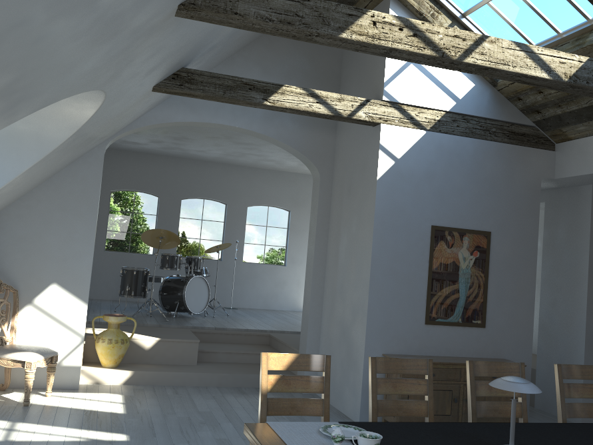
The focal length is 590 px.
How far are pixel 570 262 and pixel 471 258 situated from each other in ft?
5.23

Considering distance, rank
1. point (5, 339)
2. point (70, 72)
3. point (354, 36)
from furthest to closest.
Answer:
1. point (5, 339)
2. point (354, 36)
3. point (70, 72)

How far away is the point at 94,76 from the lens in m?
3.82

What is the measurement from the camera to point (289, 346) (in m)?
7.76

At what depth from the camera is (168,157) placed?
1184cm

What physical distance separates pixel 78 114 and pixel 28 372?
99.1 inches

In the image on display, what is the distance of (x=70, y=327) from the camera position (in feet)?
20.9

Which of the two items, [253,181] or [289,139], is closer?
[289,139]

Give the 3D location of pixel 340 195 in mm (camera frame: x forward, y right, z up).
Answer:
(7075, 524, 323)

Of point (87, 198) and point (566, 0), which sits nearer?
point (566, 0)

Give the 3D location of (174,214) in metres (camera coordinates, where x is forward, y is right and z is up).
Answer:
(11.83, -2.47, 0.17)

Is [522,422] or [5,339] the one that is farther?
[5,339]

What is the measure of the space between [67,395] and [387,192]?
12.9ft

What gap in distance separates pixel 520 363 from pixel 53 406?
424 centimetres

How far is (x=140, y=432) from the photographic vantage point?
5.09 m

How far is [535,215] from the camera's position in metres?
6.75

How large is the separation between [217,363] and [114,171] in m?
5.35

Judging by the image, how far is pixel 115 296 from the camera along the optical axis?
11.4 meters

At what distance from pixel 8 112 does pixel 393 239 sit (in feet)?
13.1

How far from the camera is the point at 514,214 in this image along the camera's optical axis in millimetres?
6661

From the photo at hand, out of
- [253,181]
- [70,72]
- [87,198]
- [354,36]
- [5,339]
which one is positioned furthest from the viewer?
[253,181]

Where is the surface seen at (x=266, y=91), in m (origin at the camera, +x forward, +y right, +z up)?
(5.83, -0.30, 1.30)

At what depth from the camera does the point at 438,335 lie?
20.7ft
